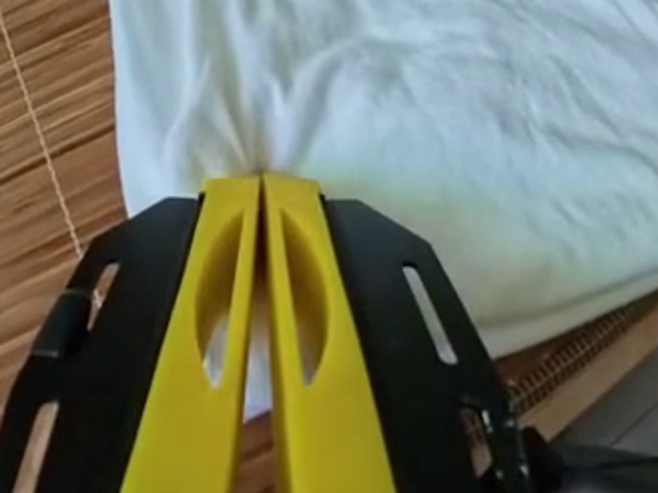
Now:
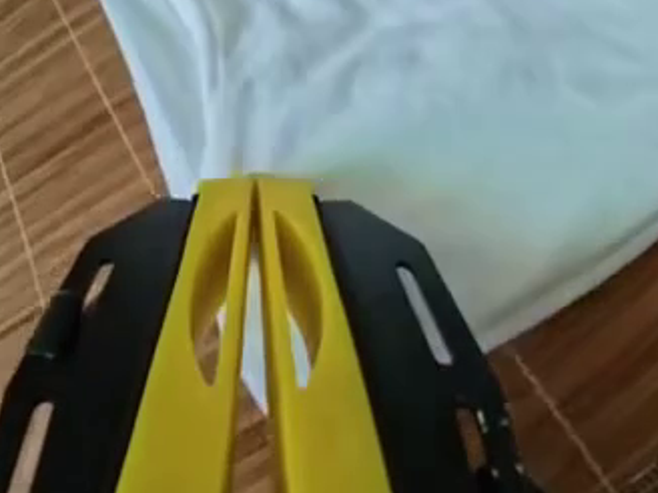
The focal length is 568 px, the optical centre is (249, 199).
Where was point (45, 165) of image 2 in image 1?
[48, 43]
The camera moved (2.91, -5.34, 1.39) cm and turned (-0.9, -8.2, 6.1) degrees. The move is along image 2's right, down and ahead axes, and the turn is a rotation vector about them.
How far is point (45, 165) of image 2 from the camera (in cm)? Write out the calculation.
Same point in image 1: (48, 43)
Lens distortion: too large to triangulate
Estimated depth ~ 24.3 cm
